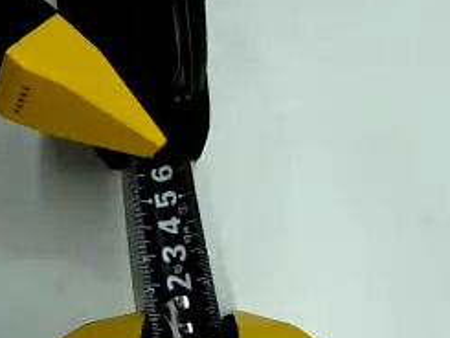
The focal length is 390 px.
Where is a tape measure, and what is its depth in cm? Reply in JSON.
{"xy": [162, 215], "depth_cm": 13.0}
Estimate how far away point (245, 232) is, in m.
0.139
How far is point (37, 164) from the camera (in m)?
0.155
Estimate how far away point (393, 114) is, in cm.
16.5
